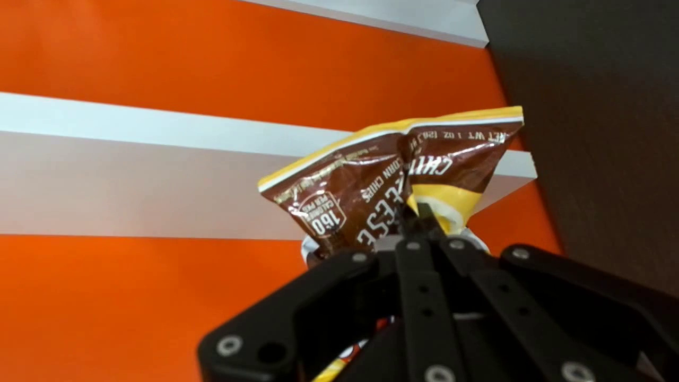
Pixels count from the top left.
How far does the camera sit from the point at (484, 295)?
It's about 9.3 centimeters away.
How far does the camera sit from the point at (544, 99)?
It's about 65.5 centimeters away.
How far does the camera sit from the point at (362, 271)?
It's about 11.2 centimeters away.
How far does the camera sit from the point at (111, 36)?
It's about 53.3 centimeters away.
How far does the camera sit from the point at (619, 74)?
It's about 54.3 centimeters away.
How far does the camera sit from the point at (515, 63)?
It's about 72.8 centimeters away.
